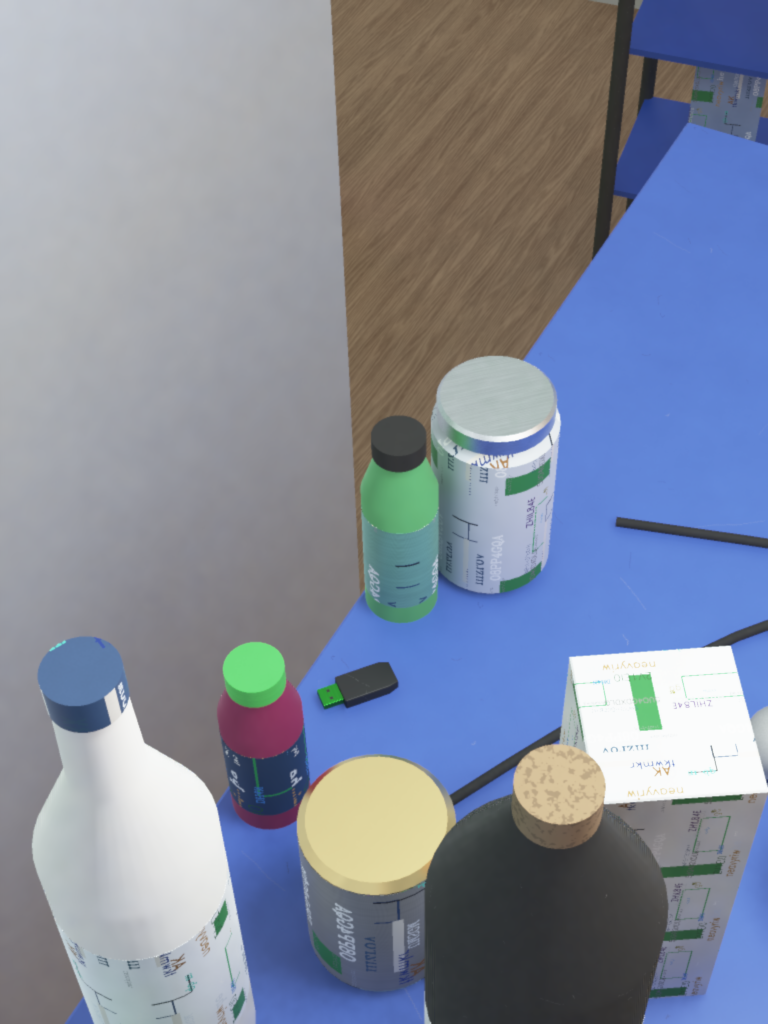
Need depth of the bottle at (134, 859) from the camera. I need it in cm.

61.9 cm.

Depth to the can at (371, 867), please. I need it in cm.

72.7 cm.

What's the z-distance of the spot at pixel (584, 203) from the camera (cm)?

262.8 cm.

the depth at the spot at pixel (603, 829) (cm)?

54.1 cm.

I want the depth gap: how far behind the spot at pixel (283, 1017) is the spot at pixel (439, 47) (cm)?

213.0 cm.

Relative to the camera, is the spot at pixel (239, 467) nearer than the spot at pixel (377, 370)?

Yes.

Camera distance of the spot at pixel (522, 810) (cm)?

51.9 cm.

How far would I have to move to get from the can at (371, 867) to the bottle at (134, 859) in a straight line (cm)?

14.3 cm.

